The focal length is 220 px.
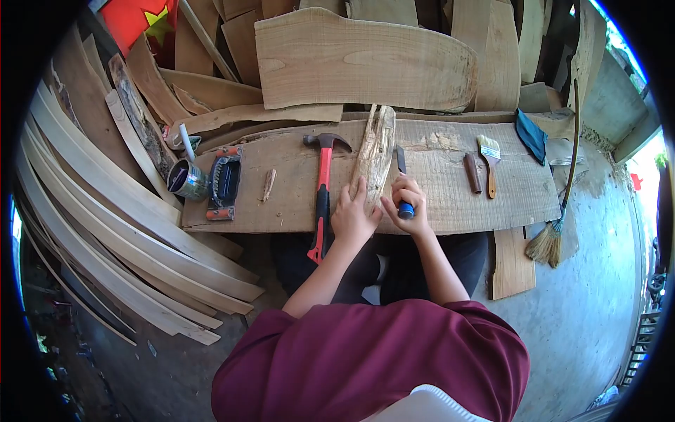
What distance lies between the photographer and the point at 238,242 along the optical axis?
0.833 metres

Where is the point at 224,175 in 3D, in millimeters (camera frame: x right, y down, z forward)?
(-334, -119, 540)

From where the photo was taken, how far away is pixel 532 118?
0.507 m

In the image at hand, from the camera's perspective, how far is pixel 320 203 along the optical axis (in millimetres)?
504

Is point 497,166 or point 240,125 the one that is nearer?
point 497,166

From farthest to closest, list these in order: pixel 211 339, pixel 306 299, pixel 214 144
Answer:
pixel 211 339 > pixel 214 144 > pixel 306 299

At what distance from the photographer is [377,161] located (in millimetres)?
496

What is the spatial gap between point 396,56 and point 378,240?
1.868ft

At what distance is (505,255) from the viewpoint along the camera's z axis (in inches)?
27.39

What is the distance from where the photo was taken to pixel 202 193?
21.46 inches

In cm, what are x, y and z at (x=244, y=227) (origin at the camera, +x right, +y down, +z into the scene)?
(-26.2, 2.6, 54.2)

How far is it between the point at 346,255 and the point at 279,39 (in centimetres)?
57.3

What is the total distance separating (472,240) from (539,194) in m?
0.292

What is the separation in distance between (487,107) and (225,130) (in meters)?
1.015

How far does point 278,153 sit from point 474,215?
552mm

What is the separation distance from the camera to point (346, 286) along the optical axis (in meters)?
0.682

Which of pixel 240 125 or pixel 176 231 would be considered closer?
pixel 176 231

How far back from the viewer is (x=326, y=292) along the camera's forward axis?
433mm

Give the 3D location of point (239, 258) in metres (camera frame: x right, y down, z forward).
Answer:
(-0.435, 0.172, 0.839)

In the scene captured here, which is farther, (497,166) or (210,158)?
(210,158)

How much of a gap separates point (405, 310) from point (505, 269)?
2.308 ft

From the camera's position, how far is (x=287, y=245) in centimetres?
61.4

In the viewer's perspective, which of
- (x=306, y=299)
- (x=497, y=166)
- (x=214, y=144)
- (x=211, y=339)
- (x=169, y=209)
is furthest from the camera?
(x=211, y=339)
